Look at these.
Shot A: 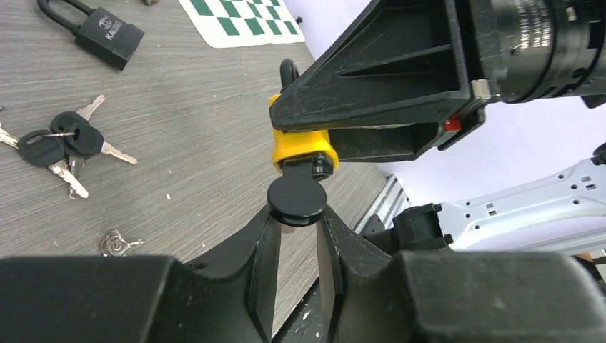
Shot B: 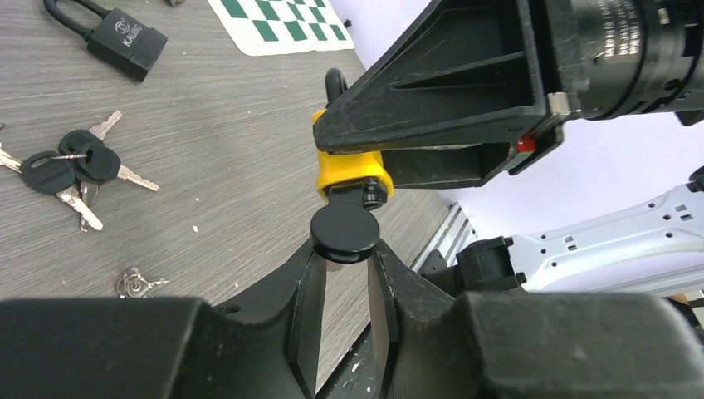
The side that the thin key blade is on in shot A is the left.
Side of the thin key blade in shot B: left.
